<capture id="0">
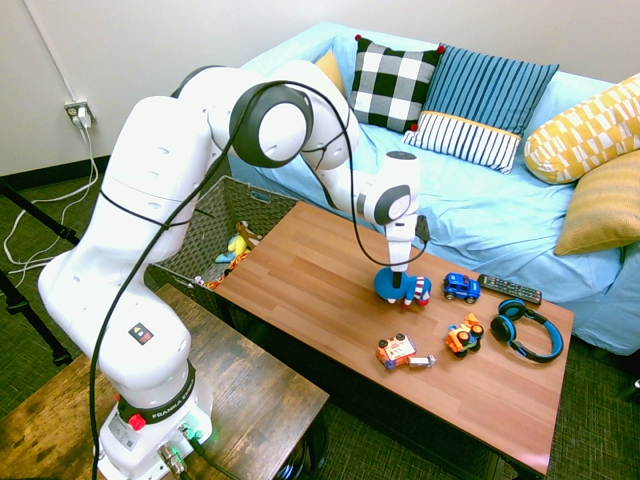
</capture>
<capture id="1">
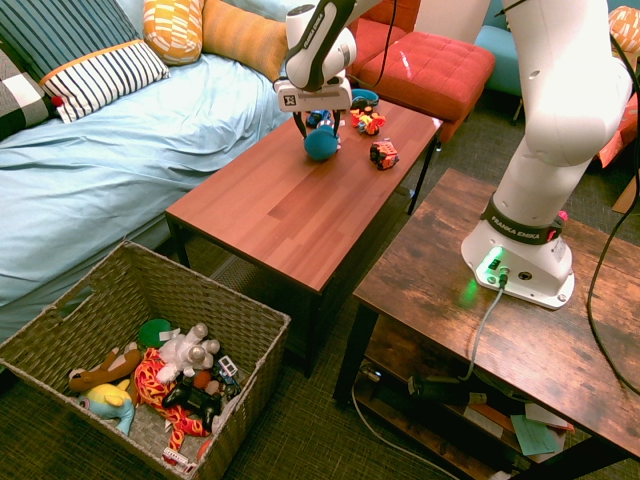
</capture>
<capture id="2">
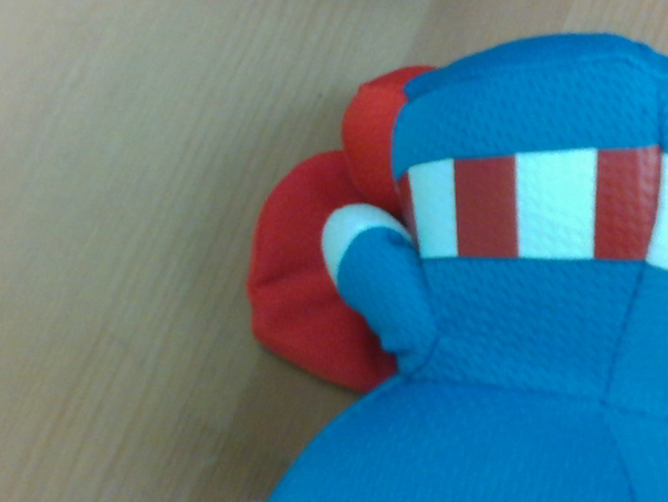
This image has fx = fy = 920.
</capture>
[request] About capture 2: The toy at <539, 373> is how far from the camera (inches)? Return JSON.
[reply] {"estimate_in": 6.0}
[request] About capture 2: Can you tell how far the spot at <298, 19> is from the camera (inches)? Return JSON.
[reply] {"estimate_in": 8.9}
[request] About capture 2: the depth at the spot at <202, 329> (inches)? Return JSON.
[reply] {"estimate_in": 8.5}
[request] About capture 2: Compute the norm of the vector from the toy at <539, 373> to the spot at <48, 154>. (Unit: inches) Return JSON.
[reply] {"estimate_in": 5.0}
